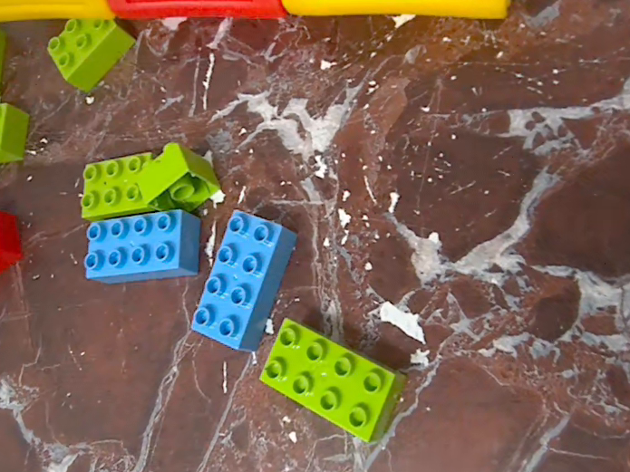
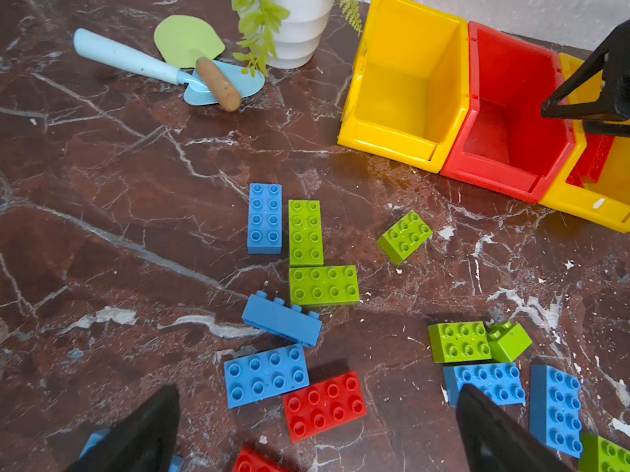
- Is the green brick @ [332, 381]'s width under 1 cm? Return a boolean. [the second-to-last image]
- False
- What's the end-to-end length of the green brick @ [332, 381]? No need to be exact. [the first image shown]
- Approximately 7 cm
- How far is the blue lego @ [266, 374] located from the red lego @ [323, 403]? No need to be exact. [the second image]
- Approximately 5 cm
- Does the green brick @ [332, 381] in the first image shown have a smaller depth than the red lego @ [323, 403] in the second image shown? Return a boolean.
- False
